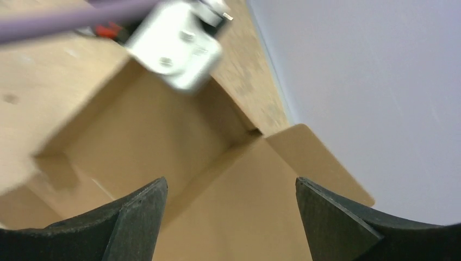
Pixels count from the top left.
Input: How far off is the box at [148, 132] from the hand's fingertips?
A) 49.1 centimeters B) 26.4 centimeters
Output: B
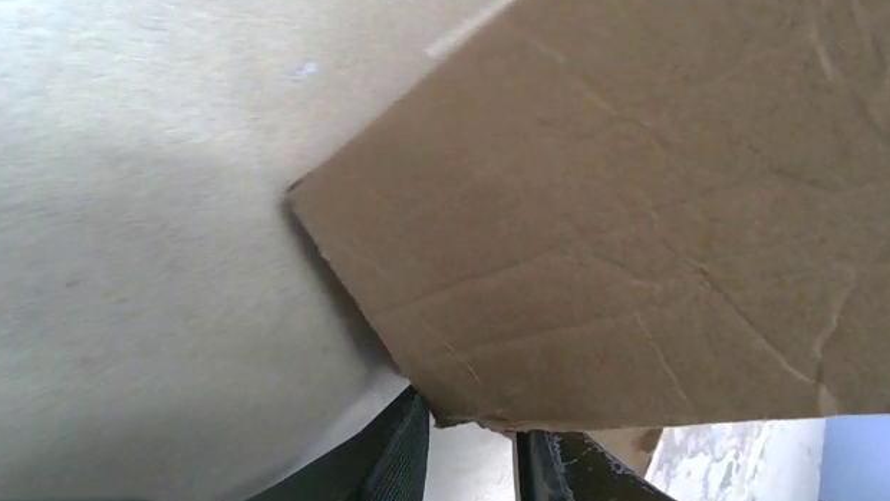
Input: How far off is the brown paper box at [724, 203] from the hand's fingertips?
A) 9.0 centimeters B) 15.6 centimeters
Output: A
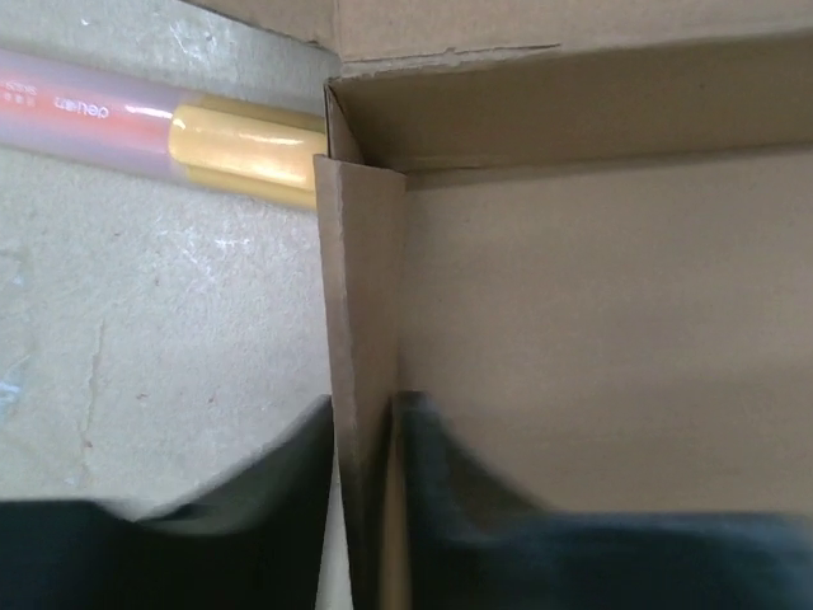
Input: How far off is the marker from the hand's fingertips?
A) 16.2 centimeters B) 10.6 centimeters
Output: B
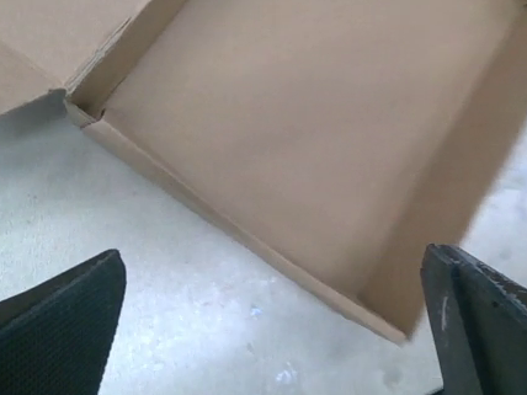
Input: How far off is the box at [296, 26] from the hand's fingertips?
A) 36.4 centimeters B) 71.5 centimeters C) 9.4 centimeters D) 18.5 centimeters
Output: D
